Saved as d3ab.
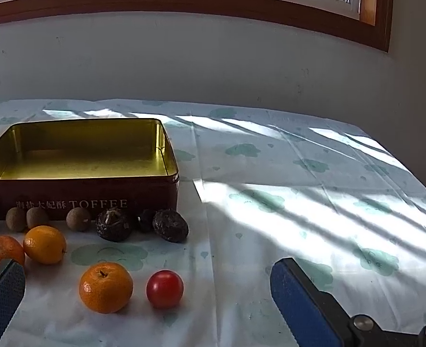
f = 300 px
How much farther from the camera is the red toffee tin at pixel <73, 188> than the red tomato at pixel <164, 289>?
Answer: 63 mm
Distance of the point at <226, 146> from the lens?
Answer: 498 mm
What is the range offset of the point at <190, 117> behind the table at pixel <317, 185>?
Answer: 185 mm
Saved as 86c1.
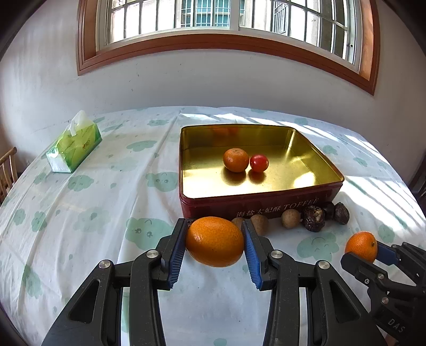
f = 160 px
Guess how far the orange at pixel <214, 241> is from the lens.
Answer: 97 mm
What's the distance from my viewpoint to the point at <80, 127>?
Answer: 272 mm
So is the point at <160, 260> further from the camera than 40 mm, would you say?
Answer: Yes
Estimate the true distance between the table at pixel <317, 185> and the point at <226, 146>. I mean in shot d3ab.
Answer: 167 mm
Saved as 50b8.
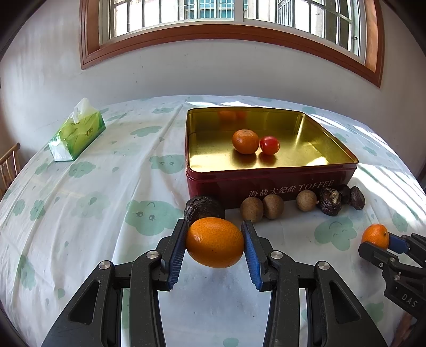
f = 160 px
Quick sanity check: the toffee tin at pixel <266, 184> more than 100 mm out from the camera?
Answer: Yes
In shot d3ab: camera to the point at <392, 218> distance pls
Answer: 371 mm
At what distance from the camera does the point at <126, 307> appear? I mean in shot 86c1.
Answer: 107 mm
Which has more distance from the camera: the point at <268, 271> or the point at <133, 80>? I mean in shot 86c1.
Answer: The point at <133, 80>
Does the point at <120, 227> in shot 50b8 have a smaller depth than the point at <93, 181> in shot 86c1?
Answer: Yes
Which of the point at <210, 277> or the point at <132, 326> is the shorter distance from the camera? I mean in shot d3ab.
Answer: The point at <132, 326>
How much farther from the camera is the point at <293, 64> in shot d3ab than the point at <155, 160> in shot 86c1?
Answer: 484 mm
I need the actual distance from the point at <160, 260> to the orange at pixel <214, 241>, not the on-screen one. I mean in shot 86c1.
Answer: 36 mm
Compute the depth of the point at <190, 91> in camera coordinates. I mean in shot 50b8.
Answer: 602 mm
